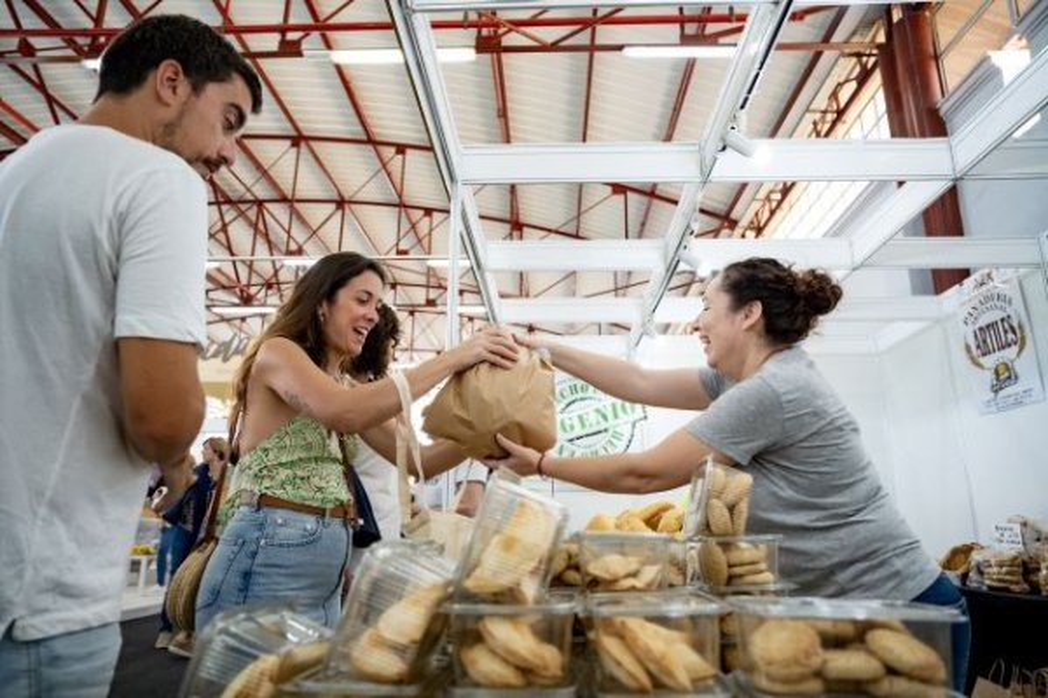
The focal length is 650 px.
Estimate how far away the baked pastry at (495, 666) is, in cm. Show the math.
Edges: (465, 646), (521, 687)
Physical span: about 7.7 cm
Apparent span = sqrt((521 - 465)^2 + (687 - 646)^2) = 69 px
Distance = focal length * physical span / apparent span = 650 * 7.7 / 69 = 72.5 cm
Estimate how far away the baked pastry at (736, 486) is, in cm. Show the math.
Edges: (735, 471), (735, 504)
Physical span: about 5.9 cm
Apparent span = 504 - 471 = 33 px
Distance = focal length * physical span / apparent span = 650 * 5.9 / 33 = 116.2 cm
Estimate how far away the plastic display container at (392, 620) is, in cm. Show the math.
Edges: (414, 542), (369, 681)
Physical span: about 16.8 cm
Apparent span = sqrt((414 - 369)^2 + (681 - 542)^2) = 146 px
Distance = focal length * physical span / apparent span = 650 * 16.8 / 146 = 74.8 cm
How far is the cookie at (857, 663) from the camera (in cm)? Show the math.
Edges: (822, 665), (885, 669)
Physical span: about 6.9 cm
Apparent span = sqrt((885 - 822)^2 + (669 - 665)^2) = 63 px
Distance = focal length * physical span / apparent span = 650 * 6.9 / 63 = 71.2 cm
